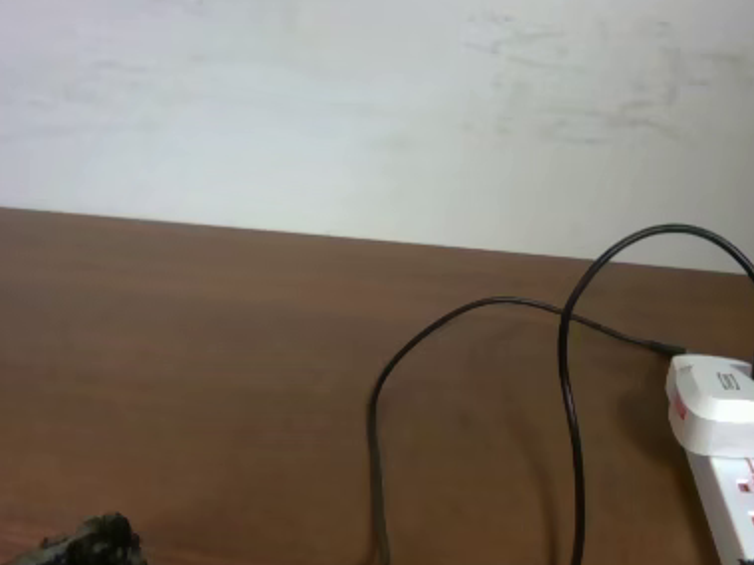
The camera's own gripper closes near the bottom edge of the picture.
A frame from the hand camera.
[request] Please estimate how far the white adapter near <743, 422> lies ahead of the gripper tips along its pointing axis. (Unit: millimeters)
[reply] 211 mm.
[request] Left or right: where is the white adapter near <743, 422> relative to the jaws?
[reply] Right.
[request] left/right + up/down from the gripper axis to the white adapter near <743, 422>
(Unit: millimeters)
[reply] Right by 150 mm, then down by 119 mm.
